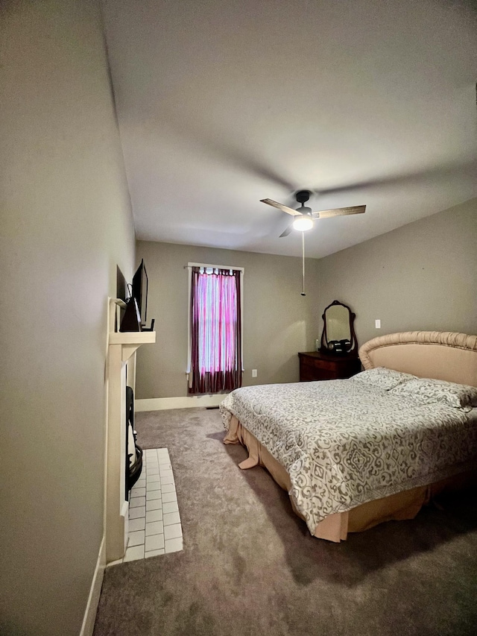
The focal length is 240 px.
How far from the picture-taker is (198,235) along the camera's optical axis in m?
3.58

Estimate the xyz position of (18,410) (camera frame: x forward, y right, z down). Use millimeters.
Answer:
(476, -429, 180)

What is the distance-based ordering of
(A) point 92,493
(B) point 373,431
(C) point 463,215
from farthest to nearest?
(C) point 463,215 > (B) point 373,431 > (A) point 92,493

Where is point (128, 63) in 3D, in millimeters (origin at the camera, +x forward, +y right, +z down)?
(1229, -553, -1279)

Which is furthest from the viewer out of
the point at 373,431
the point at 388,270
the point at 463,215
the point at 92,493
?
the point at 388,270

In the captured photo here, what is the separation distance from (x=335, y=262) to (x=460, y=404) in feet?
9.41

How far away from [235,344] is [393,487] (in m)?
2.83

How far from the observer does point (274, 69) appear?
4.12 ft

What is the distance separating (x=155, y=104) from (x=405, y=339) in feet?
11.0

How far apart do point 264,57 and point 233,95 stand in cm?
25

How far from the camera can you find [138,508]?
5.68 feet

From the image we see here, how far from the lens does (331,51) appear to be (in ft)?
3.84

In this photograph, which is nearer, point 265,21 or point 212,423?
point 265,21

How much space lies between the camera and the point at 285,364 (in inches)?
178

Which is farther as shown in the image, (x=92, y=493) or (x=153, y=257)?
(x=153, y=257)

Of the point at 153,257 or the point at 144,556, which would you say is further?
the point at 153,257

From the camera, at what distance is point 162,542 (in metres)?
1.46

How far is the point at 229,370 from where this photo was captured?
161 inches

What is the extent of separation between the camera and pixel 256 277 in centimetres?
438

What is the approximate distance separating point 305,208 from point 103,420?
2.33m

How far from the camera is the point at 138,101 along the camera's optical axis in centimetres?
143

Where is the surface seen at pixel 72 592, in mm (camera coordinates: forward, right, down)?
(774, -525, 869)

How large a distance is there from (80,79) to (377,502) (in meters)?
2.54
